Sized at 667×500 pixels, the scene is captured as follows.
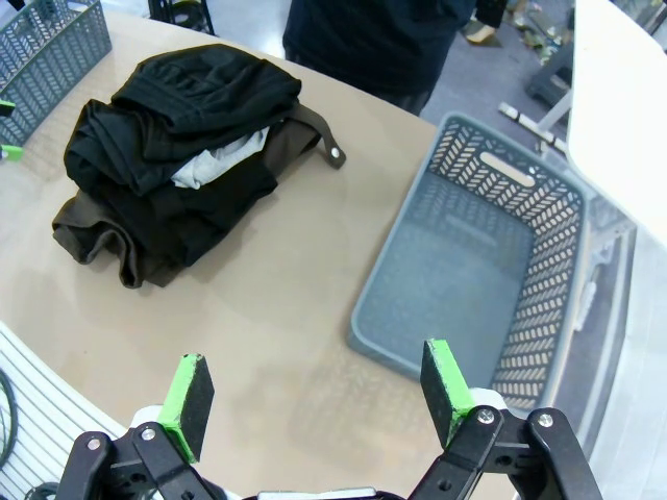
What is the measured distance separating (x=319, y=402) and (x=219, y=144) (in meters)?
0.307

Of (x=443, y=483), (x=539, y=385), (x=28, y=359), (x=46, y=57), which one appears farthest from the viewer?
(x=46, y=57)

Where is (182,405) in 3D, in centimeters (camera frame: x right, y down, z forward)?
(-4.6, 4.5, 10.3)

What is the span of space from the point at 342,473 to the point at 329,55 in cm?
70.7

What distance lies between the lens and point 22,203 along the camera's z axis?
450 millimetres

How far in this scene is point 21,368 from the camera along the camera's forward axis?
1.248 ft

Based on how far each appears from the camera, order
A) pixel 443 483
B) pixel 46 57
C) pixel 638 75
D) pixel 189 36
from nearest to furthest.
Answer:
1. pixel 443 483
2. pixel 46 57
3. pixel 189 36
4. pixel 638 75

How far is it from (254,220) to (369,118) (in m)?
0.243

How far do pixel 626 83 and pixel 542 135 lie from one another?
1023mm

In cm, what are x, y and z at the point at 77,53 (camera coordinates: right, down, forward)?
(-45.0, -35.9, 48.7)

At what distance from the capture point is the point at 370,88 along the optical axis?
2.353 ft

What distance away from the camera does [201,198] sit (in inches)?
13.94

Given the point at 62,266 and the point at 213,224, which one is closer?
the point at 213,224

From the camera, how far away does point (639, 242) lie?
1575 mm

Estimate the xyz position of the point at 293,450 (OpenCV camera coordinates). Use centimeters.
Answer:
(-4.7, 22.4, 40.0)

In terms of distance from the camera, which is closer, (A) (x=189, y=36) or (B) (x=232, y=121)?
(B) (x=232, y=121)

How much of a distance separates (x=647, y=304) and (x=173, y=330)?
190.0cm

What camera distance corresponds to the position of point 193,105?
33.4cm

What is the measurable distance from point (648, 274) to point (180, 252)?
2.001 meters

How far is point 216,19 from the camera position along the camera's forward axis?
5.913 feet

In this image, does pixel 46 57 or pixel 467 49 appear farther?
pixel 467 49

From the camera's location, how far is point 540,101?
1883 millimetres

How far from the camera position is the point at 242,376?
0.421m
